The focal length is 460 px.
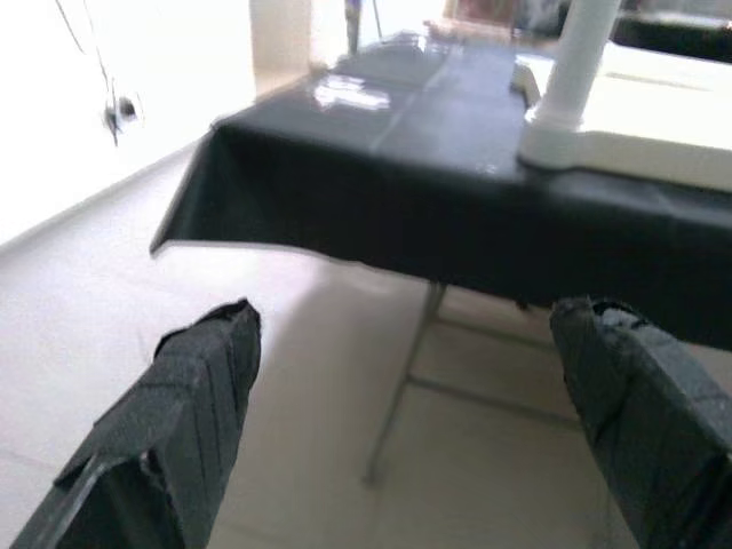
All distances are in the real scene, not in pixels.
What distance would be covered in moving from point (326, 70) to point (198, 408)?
57.9 centimetres

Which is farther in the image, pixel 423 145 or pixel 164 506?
pixel 423 145

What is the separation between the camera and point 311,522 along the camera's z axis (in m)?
0.808

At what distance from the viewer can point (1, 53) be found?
1.215 m

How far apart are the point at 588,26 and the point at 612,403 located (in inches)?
13.29

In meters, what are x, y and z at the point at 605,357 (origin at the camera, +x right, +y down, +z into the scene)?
(0.042, 0.015, 0.081)

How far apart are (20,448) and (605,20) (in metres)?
1.088

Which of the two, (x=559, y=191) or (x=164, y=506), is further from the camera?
(x=559, y=191)

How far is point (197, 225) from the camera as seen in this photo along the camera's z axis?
393 mm

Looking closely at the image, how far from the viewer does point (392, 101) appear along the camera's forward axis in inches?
19.75

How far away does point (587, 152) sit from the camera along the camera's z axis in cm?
37.5

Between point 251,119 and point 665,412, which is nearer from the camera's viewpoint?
point 665,412

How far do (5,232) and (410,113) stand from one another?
1.379 metres

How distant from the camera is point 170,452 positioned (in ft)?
0.203

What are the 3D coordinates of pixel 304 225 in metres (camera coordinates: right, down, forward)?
(-0.056, -0.041, 0.410)

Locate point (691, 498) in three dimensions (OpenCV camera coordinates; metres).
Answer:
(0.044, 0.031, 0.063)

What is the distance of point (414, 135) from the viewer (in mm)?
417

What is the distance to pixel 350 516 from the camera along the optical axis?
820mm

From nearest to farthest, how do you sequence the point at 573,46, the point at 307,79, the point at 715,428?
the point at 715,428 → the point at 573,46 → the point at 307,79

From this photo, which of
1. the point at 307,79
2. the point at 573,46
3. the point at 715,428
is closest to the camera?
the point at 715,428

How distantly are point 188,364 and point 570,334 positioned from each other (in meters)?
0.073

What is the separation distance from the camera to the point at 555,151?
37.1 cm

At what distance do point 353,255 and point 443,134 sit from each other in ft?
0.460
